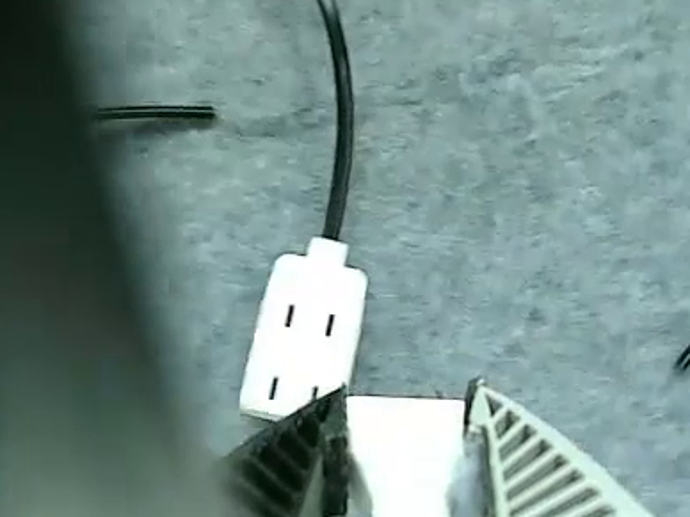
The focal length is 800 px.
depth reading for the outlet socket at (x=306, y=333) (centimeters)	23
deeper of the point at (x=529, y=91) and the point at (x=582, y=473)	point at (x=529, y=91)
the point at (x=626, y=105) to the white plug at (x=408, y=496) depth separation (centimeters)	14
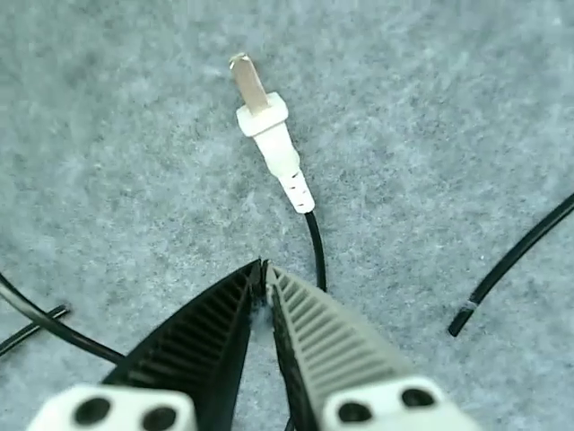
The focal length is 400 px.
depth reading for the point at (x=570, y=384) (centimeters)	19
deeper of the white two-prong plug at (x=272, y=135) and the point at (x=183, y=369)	white two-prong plug at (x=272, y=135)
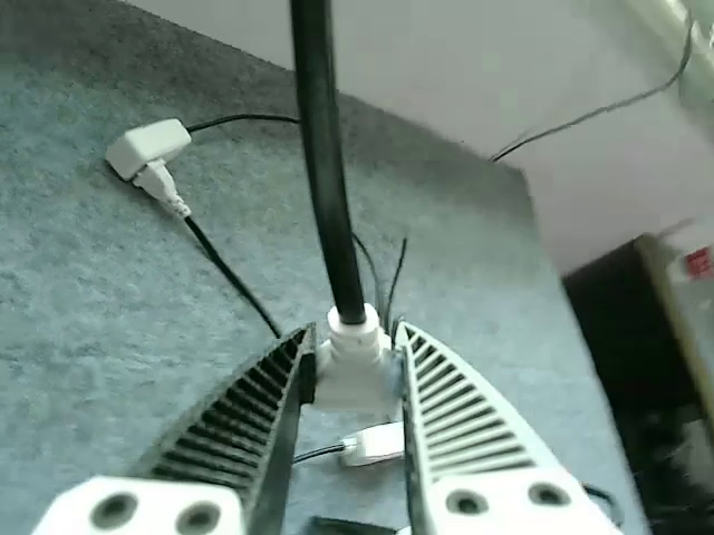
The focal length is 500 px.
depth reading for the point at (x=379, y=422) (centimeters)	37
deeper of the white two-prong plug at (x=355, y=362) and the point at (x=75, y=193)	point at (x=75, y=193)
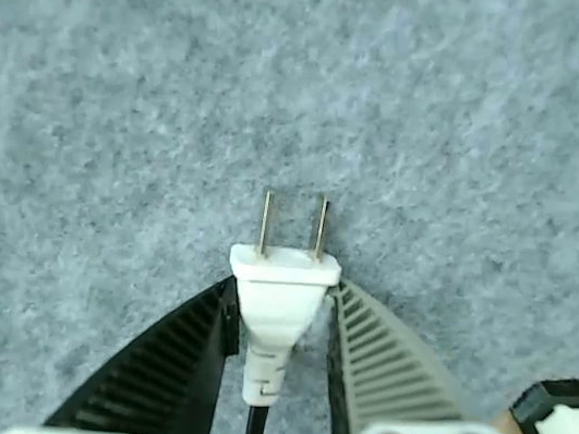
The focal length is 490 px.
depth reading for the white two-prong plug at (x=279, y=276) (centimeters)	11
